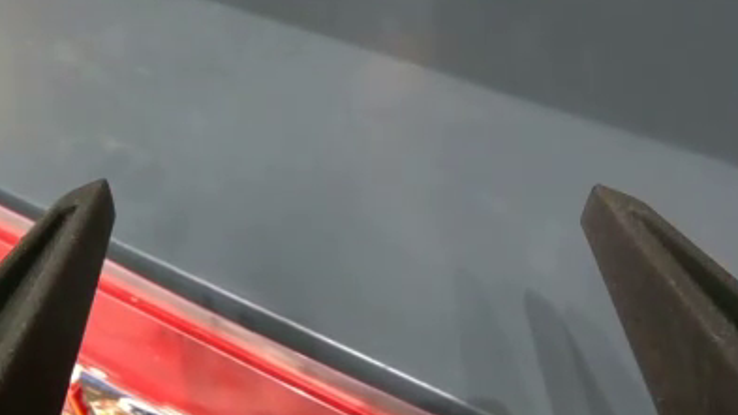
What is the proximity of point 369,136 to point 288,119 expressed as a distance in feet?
0.093

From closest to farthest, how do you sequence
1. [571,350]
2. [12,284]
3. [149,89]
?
[12,284], [571,350], [149,89]

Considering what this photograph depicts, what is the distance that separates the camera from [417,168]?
7.97 inches

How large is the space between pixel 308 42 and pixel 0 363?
184 millimetres

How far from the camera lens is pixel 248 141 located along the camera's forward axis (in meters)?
0.202

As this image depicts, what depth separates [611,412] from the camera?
15.8 centimetres

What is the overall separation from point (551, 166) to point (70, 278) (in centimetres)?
15.8

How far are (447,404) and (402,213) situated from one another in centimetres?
6.0

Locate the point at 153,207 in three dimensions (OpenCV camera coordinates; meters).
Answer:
(-0.066, 0.000, 0.182)

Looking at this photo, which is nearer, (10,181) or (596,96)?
(10,181)

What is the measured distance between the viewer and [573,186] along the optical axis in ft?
0.671

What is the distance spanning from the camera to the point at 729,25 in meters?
0.269

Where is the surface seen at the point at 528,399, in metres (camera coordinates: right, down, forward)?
(0.040, 0.048, 0.157)

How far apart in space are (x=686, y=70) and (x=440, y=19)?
0.096m

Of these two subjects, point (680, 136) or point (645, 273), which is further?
point (680, 136)

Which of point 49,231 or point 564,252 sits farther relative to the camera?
point 564,252

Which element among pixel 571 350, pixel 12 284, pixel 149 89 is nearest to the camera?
pixel 12 284

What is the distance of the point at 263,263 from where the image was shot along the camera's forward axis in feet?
0.571

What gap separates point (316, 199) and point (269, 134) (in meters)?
0.032

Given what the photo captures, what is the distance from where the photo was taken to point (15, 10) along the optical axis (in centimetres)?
22.7

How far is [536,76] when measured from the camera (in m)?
0.237

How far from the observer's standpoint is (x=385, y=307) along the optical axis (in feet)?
0.555

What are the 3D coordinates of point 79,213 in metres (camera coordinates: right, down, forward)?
(-0.051, 0.001, 0.103)
